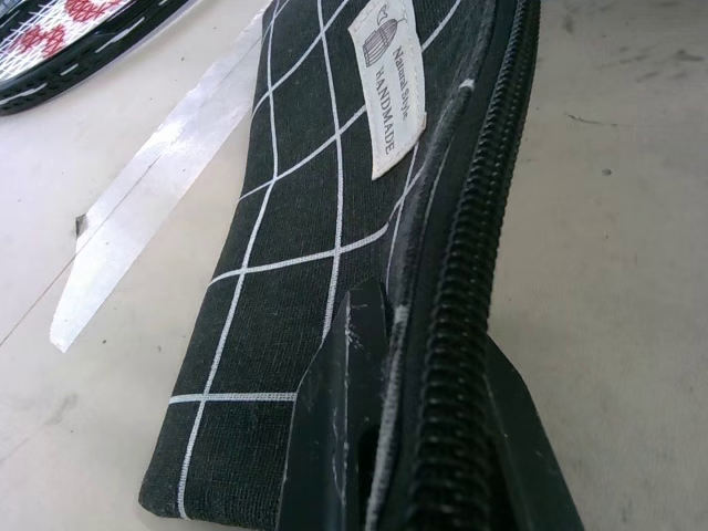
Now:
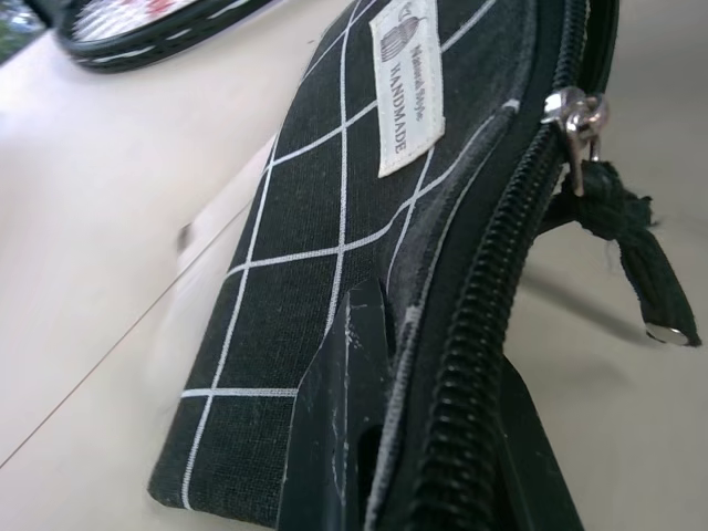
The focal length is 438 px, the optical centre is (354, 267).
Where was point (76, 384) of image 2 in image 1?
out of view
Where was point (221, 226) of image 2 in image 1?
[110, 209]
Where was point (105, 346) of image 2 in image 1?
[14, 321]
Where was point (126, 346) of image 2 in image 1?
[32, 317]
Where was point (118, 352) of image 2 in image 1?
[26, 322]
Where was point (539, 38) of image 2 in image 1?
on the gripper
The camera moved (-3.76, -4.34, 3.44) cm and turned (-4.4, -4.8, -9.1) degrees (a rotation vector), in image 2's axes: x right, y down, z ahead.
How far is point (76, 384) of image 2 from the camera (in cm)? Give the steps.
Same point in image 1: out of view, so can't triangulate
Depth ≈ 15.7 cm
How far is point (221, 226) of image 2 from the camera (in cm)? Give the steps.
Same point in image 1: (110, 209)
Lens distortion: small
With the camera's turn undone = (110, 209) rotated by (4.4, 4.8, 9.1) degrees = (167, 143)
Parallax in y = 143 − 226 = -83 px
Pixels from centre = 143 − 267 = -124 px
Depth = (focal length × move down − pixels from centre × move ahead) ÷ parallax = (438 × (-4.34) − (-124) × 3.44) ÷ (-83) = (-1900.92 − (-426.56)) ÷ (-83) = -1474.36 ÷ (-83) = 17.8 cm
